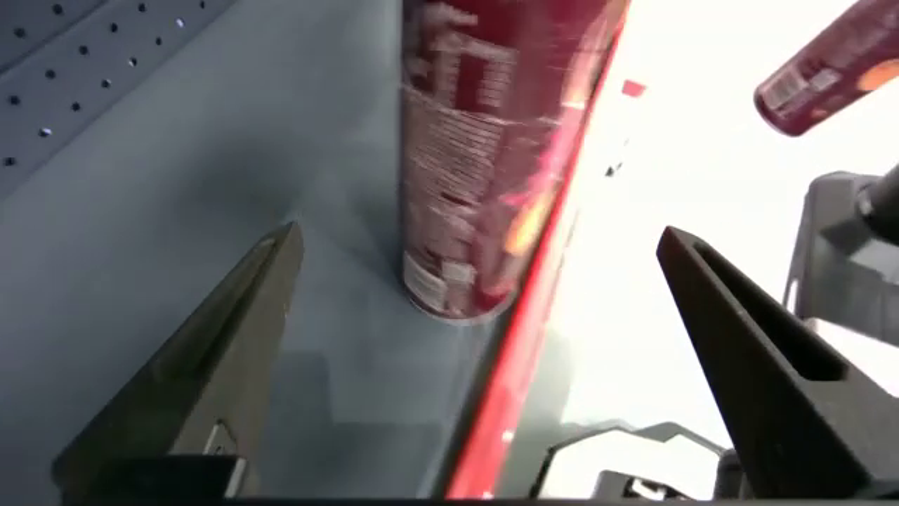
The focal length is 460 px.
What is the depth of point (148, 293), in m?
0.247
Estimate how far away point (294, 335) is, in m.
0.240
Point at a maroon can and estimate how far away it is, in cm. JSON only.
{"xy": [844, 65], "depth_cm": 38.3}
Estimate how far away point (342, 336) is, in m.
0.241
